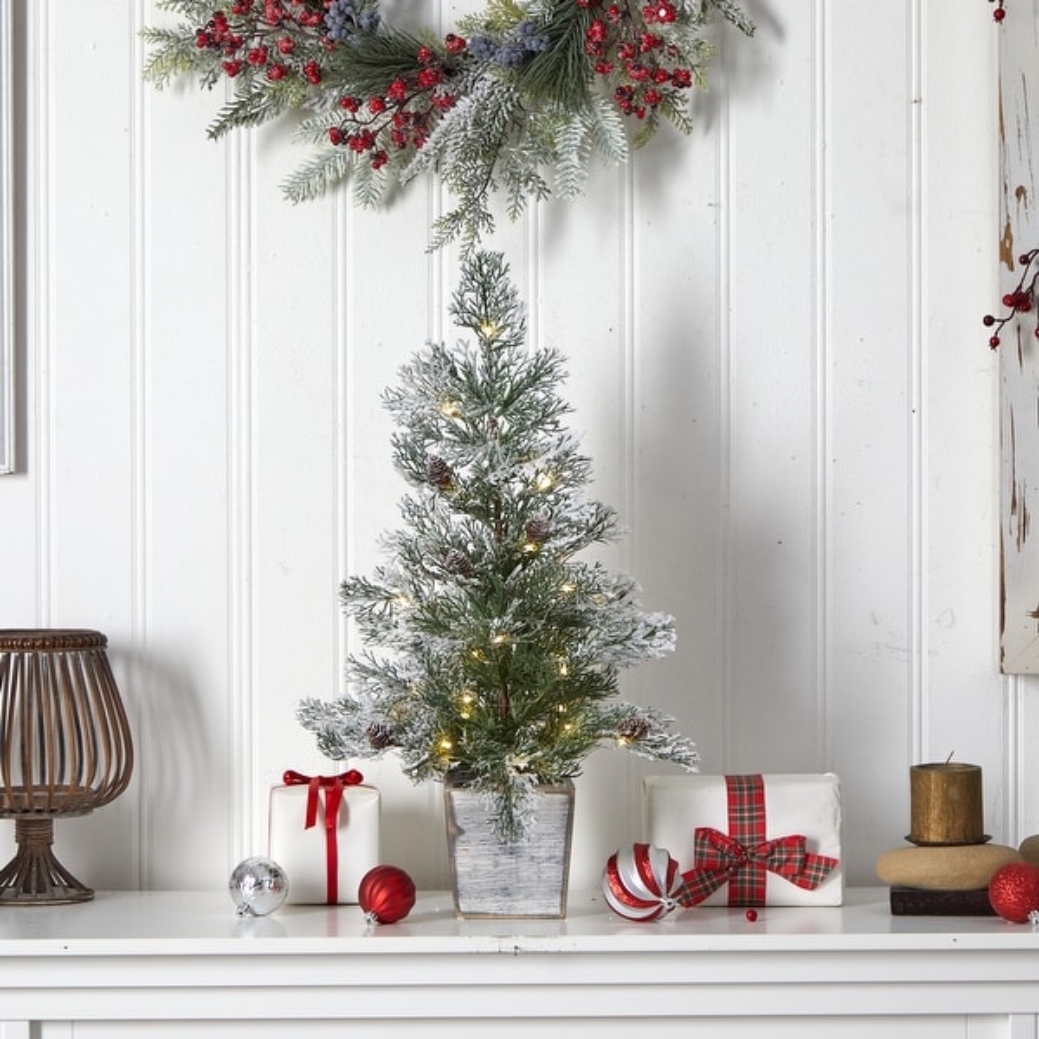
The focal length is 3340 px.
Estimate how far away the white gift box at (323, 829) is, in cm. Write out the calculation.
Endpoints: (323, 776), (323, 905)
Actual size ~ 13.9 cm
Size in the image = 905 - 776 = 129 px
Depth = focal length * actual size / size in the image = 3340 * 13.9 / 129 = 359.9 cm
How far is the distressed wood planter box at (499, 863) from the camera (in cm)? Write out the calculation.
Endpoints: (545, 786), (545, 919)
Actual size ~ 14.0 cm
Size in the image = 919 - 786 = 133 px
Depth = focal length * actual size / size in the image = 3340 * 14.0 / 133 = 351.6 cm
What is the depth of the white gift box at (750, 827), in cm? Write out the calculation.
Endpoints: (645, 839), (843, 839)
Actual size ~ 21.1 cm
Size in the image = 843 - 645 = 198 px
Depth = focal length * actual size / size in the image = 3340 * 21.1 / 198 = 355.9 cm
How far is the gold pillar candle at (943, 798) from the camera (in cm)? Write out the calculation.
Endpoints: (948, 760), (948, 846)
Actual size ~ 9.1 cm
Size in the image = 846 - 760 = 86 px
Depth = focal length * actual size / size in the image = 3340 * 9.1 / 86 = 353.4 cm
